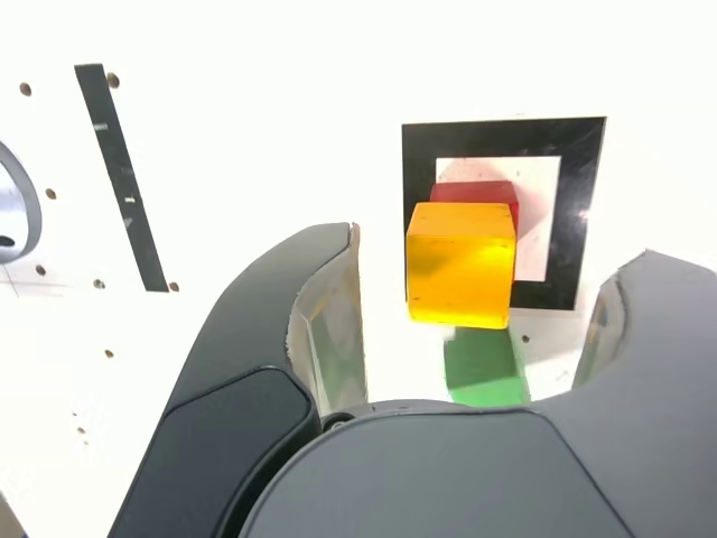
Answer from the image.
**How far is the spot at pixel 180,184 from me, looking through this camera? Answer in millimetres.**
The camera is 274 millimetres from the spot at pixel 180,184.

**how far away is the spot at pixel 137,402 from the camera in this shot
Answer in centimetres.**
Somewhere near 37.8 centimetres.

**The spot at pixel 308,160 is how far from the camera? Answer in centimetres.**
It's about 24.9 centimetres away.

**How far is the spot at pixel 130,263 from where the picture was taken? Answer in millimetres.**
About 311 millimetres.

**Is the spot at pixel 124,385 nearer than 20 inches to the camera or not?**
Yes

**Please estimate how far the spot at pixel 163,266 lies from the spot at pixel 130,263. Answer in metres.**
I'd say 0.027 metres.

